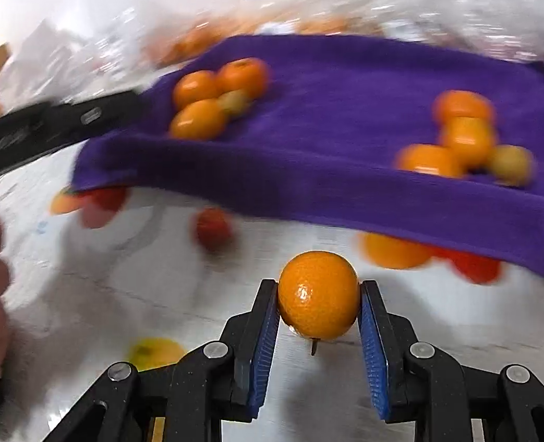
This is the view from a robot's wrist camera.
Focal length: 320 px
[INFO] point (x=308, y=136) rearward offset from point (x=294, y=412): 11 centimetres
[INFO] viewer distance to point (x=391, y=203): 15 centimetres
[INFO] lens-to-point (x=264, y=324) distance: 9 centimetres
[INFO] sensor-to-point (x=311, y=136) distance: 22 centimetres
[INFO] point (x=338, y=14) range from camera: 34 centimetres
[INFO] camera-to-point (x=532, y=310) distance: 12 centimetres
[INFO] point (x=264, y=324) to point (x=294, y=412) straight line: 5 centimetres
